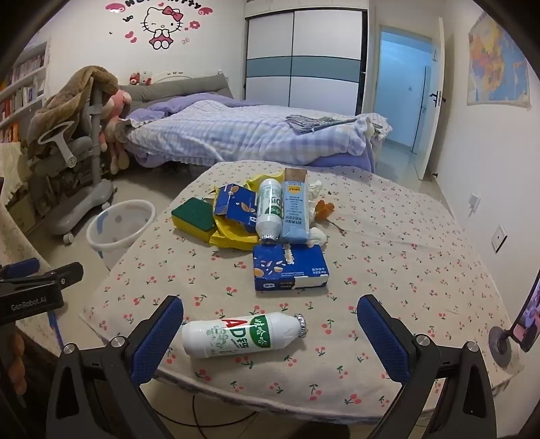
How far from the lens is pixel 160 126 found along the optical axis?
973mm

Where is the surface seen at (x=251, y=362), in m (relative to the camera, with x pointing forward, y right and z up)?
(0.176, -0.019, -0.120)

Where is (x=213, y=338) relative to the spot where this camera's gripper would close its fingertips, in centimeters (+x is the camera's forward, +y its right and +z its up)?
(3.3, -5.2, -5.1)

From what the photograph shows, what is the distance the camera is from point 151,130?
100.5 cm

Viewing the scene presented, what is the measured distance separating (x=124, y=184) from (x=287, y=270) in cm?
159.5

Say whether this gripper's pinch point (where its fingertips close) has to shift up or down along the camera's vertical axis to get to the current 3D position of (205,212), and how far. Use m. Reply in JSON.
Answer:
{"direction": "up", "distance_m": 0.079}

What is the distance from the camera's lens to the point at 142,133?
3.426ft

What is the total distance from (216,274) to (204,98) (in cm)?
180.1

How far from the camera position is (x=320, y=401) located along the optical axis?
0.490 feet

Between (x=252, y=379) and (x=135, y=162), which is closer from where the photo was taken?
(x=252, y=379)

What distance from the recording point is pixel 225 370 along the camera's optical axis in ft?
0.555

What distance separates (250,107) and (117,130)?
1128 millimetres

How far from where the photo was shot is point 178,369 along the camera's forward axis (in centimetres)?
16.6

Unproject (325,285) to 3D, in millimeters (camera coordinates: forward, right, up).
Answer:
(258, 69, -61)

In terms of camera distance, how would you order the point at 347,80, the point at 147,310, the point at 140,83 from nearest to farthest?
the point at 147,310
the point at 140,83
the point at 347,80

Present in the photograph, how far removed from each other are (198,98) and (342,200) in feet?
5.526

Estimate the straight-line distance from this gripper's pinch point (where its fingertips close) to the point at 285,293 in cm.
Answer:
12.4

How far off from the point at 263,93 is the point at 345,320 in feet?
9.910

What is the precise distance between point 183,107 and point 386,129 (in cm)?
157.8

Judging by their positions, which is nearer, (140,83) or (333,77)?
(140,83)

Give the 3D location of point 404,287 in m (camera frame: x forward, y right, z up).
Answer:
(0.258, 0.197, -0.074)

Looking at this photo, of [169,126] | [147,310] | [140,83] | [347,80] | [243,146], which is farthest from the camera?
[347,80]

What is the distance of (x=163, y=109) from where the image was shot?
1.220m

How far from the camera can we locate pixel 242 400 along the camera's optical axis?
15.4cm

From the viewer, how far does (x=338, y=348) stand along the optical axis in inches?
7.47

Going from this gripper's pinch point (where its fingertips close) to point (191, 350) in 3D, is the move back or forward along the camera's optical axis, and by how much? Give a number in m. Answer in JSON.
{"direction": "forward", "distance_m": 0.028}
